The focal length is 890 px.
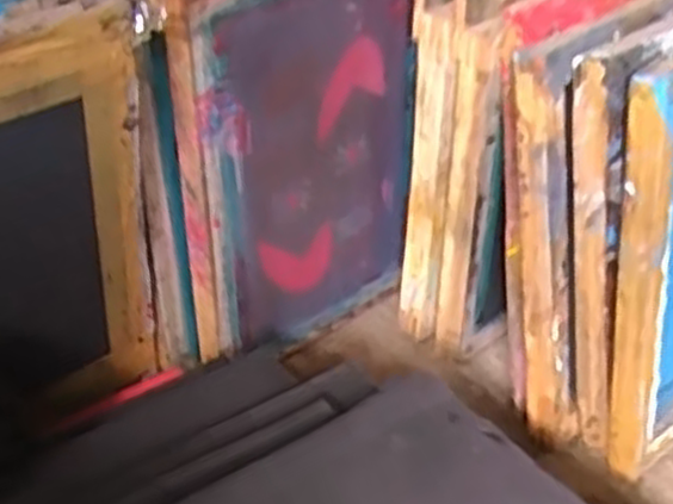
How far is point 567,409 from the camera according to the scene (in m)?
1.035

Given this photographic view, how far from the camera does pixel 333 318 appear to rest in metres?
1.121

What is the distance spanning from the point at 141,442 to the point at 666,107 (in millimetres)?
571

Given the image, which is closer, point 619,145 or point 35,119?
point 35,119

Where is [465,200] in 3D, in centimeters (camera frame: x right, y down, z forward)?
(14.0, -5.5, 102.1)

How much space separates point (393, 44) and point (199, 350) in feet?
1.320

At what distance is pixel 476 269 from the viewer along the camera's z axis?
3.482 feet

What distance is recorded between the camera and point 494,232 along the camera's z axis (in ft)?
3.381

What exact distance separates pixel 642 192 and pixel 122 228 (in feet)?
1.645

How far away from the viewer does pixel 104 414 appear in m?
0.858

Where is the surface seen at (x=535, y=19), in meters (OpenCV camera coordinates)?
(0.185, -0.220, 0.904)

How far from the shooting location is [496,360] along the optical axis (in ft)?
3.686

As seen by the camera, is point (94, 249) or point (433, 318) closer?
point (94, 249)

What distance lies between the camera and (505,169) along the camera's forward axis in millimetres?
969

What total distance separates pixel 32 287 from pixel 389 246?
47.9cm

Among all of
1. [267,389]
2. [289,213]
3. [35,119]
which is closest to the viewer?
[35,119]

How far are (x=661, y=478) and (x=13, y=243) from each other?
750 mm

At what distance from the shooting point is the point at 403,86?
41.38 inches

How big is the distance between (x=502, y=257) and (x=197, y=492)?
0.472 meters

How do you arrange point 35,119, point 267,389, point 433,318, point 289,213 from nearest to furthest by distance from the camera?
1. point 35,119
2. point 267,389
3. point 289,213
4. point 433,318

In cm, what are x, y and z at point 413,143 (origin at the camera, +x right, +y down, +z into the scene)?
(8.4, -12.1, 103.9)

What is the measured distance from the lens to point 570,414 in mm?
1038

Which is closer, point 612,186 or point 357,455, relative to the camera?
point 357,455
